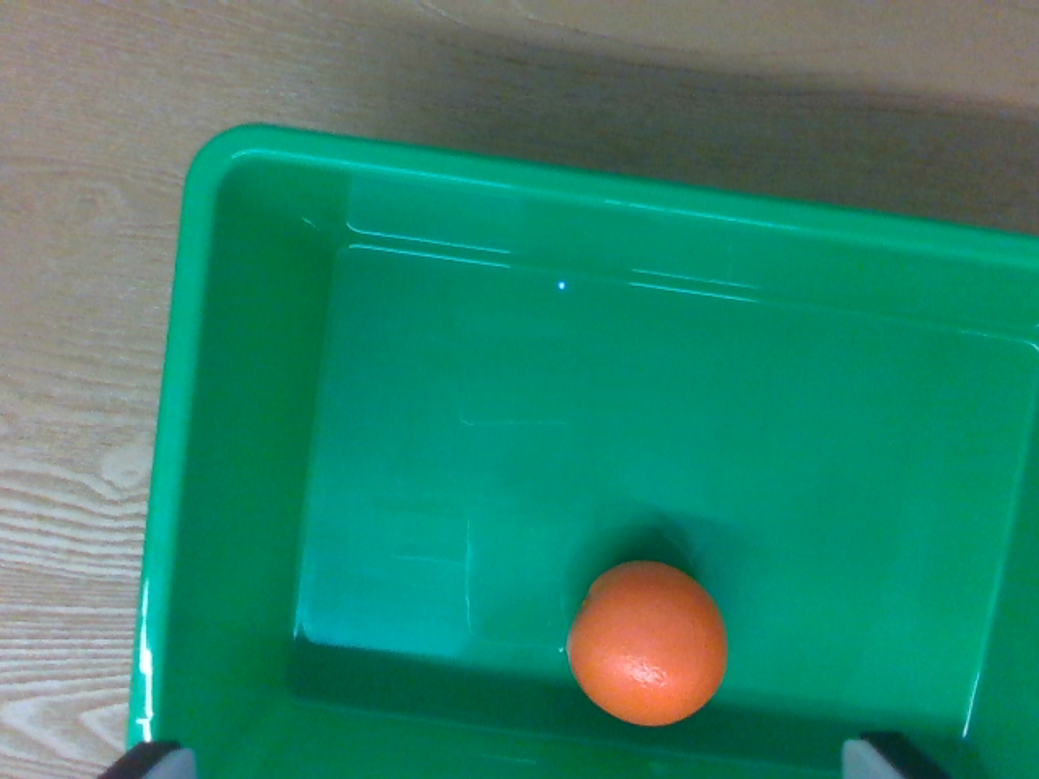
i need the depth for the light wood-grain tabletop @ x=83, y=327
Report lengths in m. 0.468 m
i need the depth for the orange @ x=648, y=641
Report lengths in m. 0.423 m
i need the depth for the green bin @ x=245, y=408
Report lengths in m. 0.392 m
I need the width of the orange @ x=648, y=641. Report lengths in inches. 2.7 in
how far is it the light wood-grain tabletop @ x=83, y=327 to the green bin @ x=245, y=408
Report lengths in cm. 12.9 cm
